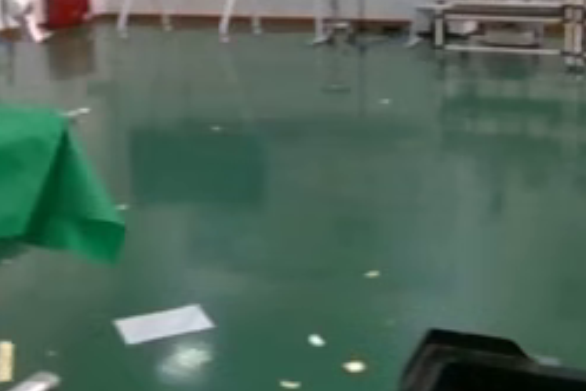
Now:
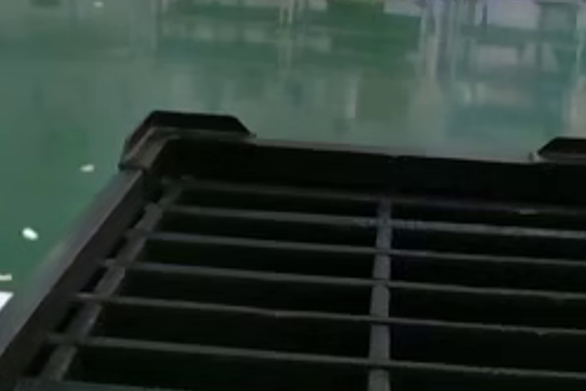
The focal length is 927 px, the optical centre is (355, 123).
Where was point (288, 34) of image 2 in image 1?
[573, 126]
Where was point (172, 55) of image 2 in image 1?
[456, 153]
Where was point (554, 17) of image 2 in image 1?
out of view
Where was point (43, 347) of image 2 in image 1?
out of view
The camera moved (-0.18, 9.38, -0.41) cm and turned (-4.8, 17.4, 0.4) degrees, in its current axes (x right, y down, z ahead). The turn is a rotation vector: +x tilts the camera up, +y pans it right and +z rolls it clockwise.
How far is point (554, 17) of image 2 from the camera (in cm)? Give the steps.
In image 1: out of view, so can't triangulate
Depth by eye ~ 558.8 cm
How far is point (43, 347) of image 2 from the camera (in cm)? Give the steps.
In image 1: out of view, so can't triangulate
Depth by eye ~ 40.2 cm
